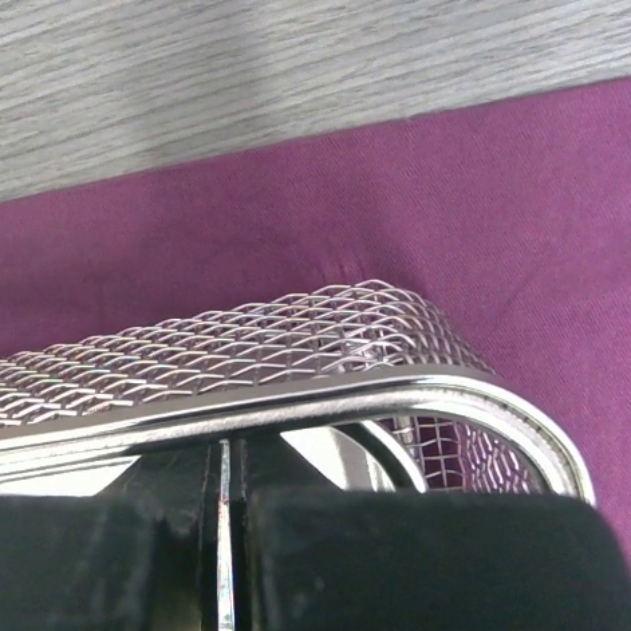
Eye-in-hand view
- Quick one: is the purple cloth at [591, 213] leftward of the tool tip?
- no
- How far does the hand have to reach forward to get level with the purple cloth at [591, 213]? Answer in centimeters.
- 2.4 cm
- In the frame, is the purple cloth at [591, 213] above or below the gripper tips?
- above
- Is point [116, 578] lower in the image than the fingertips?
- yes
